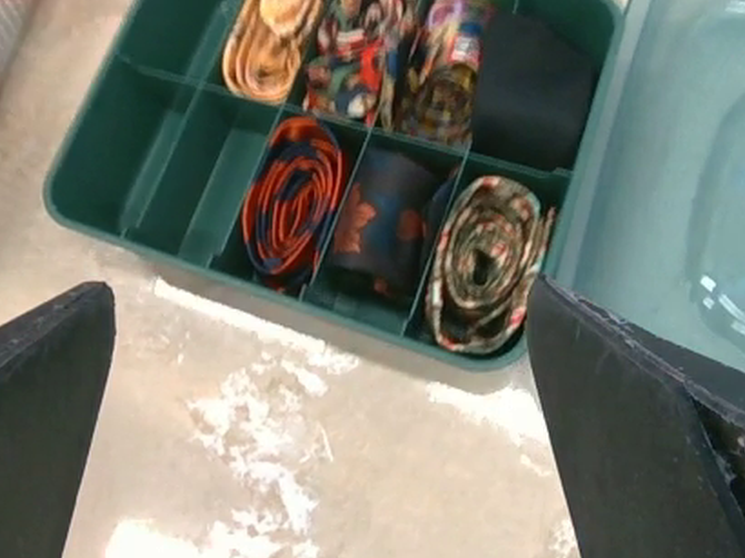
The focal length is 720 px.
In order to align with the green tray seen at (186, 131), should the arm translate left or right?
Left

How much more forward travel do the fingers need to be level with the green tray? Use cm.
26.1cm

